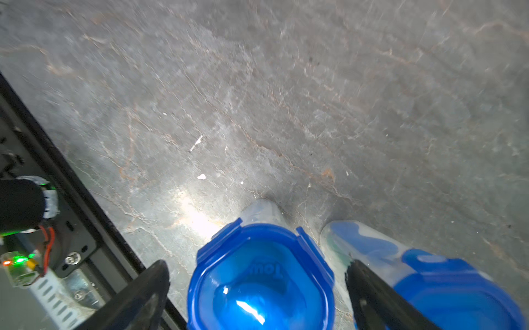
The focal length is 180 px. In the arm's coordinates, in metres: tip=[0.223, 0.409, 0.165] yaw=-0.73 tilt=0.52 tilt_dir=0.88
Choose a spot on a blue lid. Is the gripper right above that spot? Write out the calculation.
Blue lid: at (261, 283)
Spot straight below the gripper: (260, 257)
Gap right in the picture ≈ 0.001 m
Gap up in the picture ≈ -0.014 m
Picture right, in the arm's axes = (cos(yaw), sin(yaw)) = (cos(-0.73), sin(-0.73)) = (0.745, -0.667)
Picture up, in the arm's axes = (-sin(yaw), cos(yaw)) = (0.667, 0.745)
Move = gap right × picture right + gap up × picture up = 0.001 × (0.745, -0.667) + (-0.014) × (0.667, 0.745) = (-0.009, -0.011) m
Target = tip + move = (0.223, 0.409) + (-0.009, -0.011) = (0.214, 0.398) m
Length of the move = √((-0.009)² + (-0.011)²) = 0.014 m
Lined up (within 0.02 m)? 0.014 < 0.02, so yes
